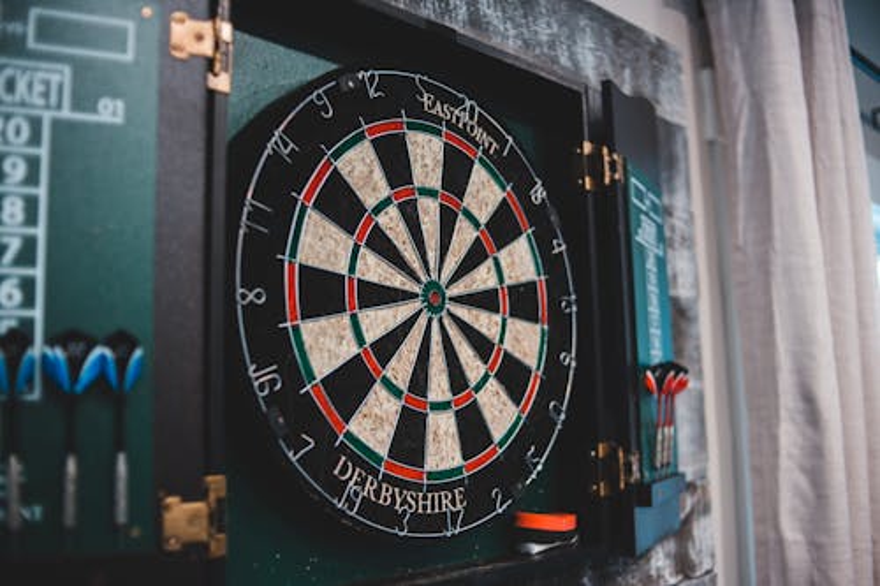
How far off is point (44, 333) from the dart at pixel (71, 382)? About 3.9 cm.
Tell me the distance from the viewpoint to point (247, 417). About 104.5 cm.
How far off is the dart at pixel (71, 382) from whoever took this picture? About 90.5 cm.
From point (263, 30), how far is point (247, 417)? About 34.5 cm.
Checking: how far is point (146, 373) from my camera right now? About 94.2 cm.
